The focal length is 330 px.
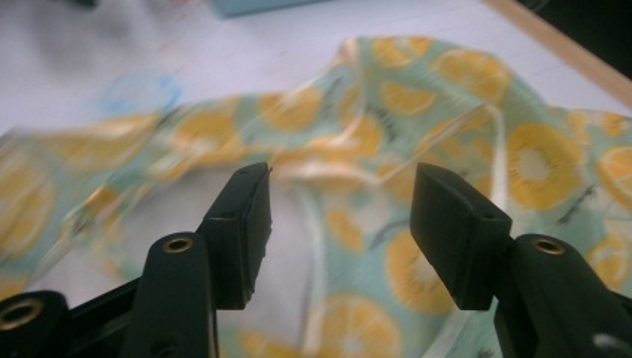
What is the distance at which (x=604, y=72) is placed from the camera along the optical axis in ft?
1.200

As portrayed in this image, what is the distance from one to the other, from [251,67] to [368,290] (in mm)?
188

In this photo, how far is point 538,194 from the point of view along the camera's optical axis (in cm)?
21.6

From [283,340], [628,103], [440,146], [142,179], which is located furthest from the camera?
[628,103]

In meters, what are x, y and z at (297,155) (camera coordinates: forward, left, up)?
(0.214, 0.012, 0.015)

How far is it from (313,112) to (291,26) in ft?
0.388

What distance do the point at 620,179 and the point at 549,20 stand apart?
1.829m

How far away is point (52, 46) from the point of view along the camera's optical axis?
240mm

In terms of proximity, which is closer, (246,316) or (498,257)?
(498,257)

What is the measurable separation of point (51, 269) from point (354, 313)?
0.490 feet

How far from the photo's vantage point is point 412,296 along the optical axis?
17.1 centimetres

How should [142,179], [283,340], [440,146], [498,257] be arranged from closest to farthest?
1. [498,257]
2. [283,340]
3. [142,179]
4. [440,146]

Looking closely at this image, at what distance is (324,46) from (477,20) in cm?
19.5

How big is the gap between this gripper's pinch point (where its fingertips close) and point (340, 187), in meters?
0.091

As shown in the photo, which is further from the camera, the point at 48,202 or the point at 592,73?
the point at 592,73

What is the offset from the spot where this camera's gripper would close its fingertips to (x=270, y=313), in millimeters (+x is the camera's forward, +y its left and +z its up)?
(46, 31, -60)

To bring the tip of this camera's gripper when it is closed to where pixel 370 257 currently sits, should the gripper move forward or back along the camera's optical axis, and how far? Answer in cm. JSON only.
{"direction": "forward", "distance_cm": 6.8}

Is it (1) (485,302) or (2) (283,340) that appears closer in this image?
(1) (485,302)

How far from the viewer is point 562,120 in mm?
256

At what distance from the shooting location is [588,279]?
0.058 meters

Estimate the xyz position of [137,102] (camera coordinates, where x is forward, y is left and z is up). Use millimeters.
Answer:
(222, 122, 53)

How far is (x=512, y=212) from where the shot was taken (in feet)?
0.682

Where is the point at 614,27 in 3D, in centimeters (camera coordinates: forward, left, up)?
(135.6, -125.5, 63.4)

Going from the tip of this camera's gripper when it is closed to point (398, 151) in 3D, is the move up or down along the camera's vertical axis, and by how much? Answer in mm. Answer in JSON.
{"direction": "up", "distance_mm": 26}

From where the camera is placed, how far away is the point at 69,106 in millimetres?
212

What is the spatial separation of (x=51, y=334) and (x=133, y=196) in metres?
0.145

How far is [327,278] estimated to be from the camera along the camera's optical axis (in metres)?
0.172
